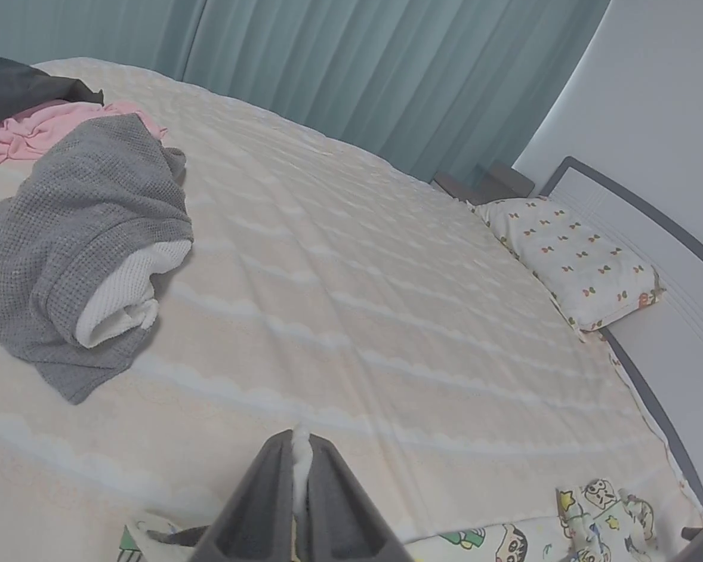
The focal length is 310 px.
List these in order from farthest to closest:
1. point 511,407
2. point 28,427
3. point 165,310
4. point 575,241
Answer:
1. point 575,241
2. point 511,407
3. point 165,310
4. point 28,427

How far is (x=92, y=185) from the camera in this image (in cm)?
14.8

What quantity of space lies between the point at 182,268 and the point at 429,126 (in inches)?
58.52

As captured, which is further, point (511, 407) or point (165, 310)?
point (511, 407)

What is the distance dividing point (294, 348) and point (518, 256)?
98.6cm

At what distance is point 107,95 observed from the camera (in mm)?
482

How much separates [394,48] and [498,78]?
0.548 meters

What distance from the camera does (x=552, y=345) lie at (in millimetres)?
578

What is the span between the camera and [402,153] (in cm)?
149.3

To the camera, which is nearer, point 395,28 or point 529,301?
point 529,301

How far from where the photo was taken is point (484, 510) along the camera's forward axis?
219mm

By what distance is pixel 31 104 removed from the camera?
228 mm

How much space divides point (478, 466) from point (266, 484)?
26.2cm

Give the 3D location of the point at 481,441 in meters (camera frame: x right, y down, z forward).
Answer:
(0.133, 0.156, 0.281)

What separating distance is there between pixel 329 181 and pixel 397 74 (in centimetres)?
94.9

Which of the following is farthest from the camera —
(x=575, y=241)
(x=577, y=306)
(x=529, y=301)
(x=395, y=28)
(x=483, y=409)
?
(x=395, y=28)

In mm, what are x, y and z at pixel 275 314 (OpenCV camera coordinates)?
(-68, 30, 271)

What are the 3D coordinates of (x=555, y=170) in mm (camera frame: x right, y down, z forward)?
(997, -515, 1329)

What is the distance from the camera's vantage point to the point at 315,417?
0.214m

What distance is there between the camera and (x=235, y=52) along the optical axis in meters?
1.027

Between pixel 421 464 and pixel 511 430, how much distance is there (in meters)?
0.154

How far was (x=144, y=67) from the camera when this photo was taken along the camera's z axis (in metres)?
0.935

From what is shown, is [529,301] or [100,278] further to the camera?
[529,301]
